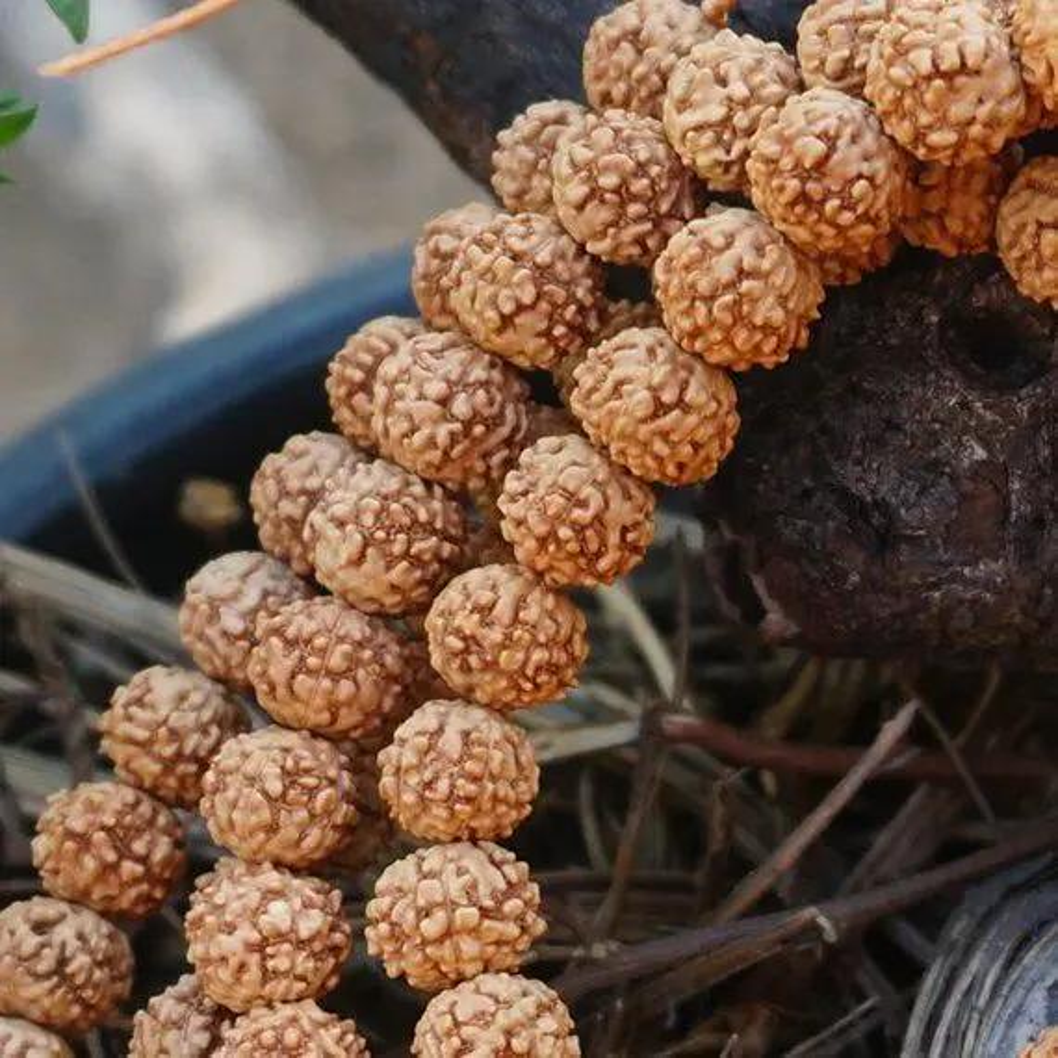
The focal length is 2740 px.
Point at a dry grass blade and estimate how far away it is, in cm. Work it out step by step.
Location: (817, 819)
Edges: (724, 921), (917, 700)
Span in the image = sqrt((917 - 724)^2 + (921 - 700)^2) = 293 px
Physical span: about 1.5 cm
Depth = focal length * physical span / span in the image = 2740 * 1.5 / 293 = 14.0 cm
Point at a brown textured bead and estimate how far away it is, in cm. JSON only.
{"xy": [453, 914], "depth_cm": 12.3}
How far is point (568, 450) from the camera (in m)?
0.127
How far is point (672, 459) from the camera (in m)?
0.125
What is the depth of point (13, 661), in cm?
17.9
